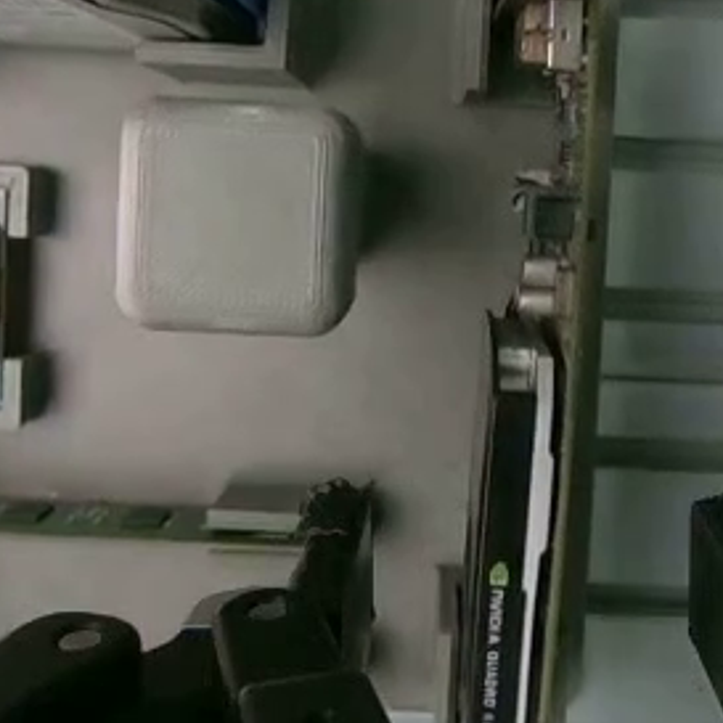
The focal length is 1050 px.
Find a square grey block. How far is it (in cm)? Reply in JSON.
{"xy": [239, 197], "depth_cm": 12.8}
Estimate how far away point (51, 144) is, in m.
0.266
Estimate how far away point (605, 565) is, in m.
0.280
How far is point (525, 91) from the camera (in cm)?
26.1
